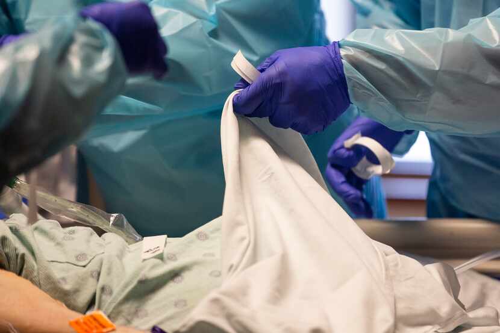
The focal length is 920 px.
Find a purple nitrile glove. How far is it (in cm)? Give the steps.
Position in the image: (297, 88)
Edge pixels: (232, 104), (344, 77)
Apparent size = √((344 - 232)² + (104 - 77)²) = 115 px
Actual size ≈ 13.0 cm
Distance from the camera = focal length · actual size / apparent size = 920 · 13.0 / 115 = 104.0 cm
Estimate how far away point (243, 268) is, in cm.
86.4
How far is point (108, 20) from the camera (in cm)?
83.7
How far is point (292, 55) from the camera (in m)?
1.04
